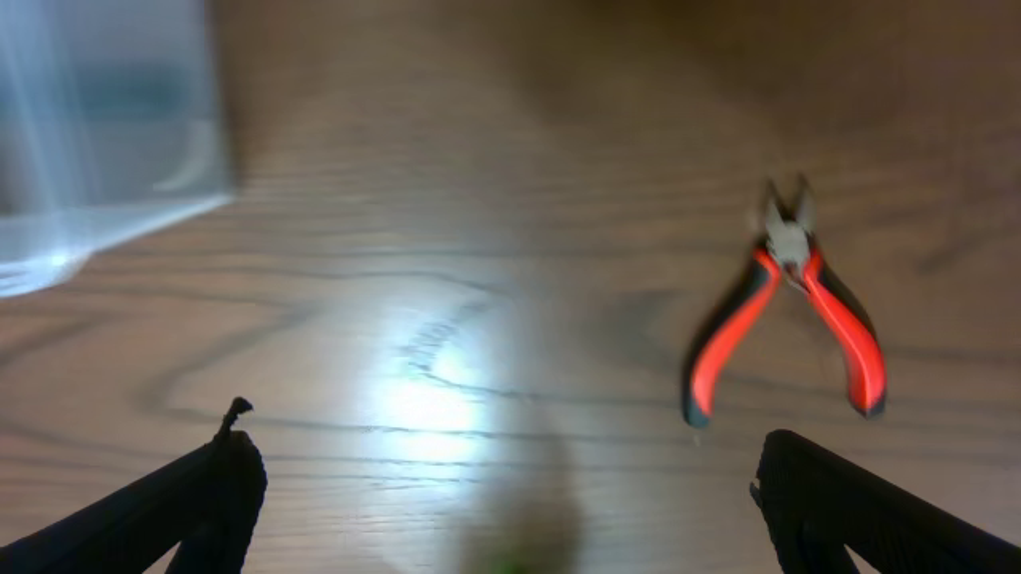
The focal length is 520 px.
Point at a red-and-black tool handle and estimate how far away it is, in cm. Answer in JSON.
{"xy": [731, 319], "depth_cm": 21.3}
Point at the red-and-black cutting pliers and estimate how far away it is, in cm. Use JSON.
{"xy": [785, 254], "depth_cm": 20.6}
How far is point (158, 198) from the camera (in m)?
0.228
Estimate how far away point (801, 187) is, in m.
0.208
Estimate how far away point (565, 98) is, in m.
0.204
